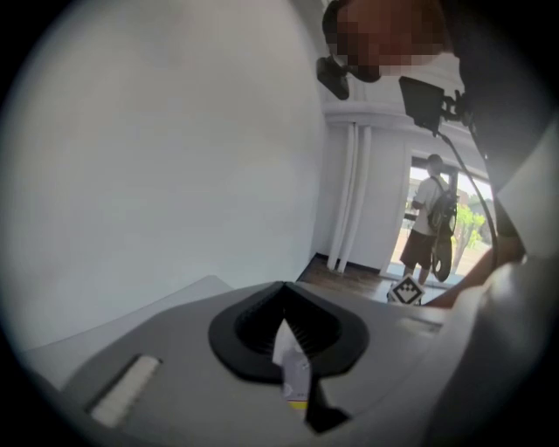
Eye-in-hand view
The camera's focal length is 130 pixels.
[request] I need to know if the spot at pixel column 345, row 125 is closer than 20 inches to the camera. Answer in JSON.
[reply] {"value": false}
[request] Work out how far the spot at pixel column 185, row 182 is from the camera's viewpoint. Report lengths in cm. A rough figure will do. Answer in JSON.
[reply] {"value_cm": 26}
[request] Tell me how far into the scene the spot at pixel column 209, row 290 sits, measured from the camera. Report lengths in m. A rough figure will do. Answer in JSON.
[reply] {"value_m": 0.33}
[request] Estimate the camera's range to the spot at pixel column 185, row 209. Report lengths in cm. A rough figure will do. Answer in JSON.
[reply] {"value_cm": 27}
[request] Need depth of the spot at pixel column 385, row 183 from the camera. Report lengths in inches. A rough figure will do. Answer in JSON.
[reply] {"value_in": 48}
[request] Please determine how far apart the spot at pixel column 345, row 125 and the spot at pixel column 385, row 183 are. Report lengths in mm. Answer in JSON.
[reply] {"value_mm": 778}
